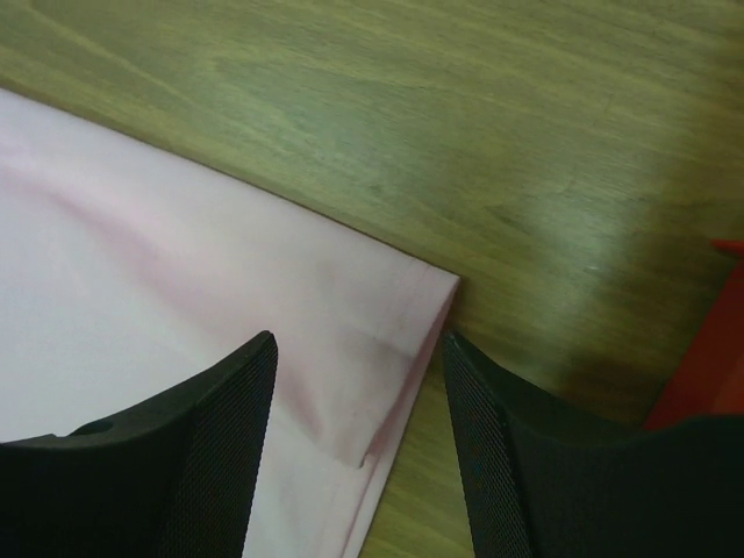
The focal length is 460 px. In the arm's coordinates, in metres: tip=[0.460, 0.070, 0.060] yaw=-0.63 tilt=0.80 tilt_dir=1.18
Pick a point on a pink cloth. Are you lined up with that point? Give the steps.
Pink cloth: at (145, 262)
Where the gripper would land if lowered straight down: (384, 319)
Error right in the picture ≈ -0.114 m
Error up in the picture ≈ 0.024 m
Picture right, in the arm's axes = (cos(yaw), sin(yaw)) = (cos(-0.63), sin(-0.63)) = (0.808, -0.589)
Picture up, in the arm's axes = (-sin(yaw), cos(yaw)) = (0.589, 0.808)
Move = error right × picture right + error up × picture up = -0.114 × (0.808, -0.589) + 0.024 × (0.589, 0.808) = (-0.078, 0.087) m
New position = tip + move = (0.460, 0.070) + (-0.078, 0.087) = (0.382, 0.157) m
Distance to move = √((-0.078)² + 0.087²) = 0.117 m
Lined up (within 0.02 m)? 0.117 ≥ 0.02, so no
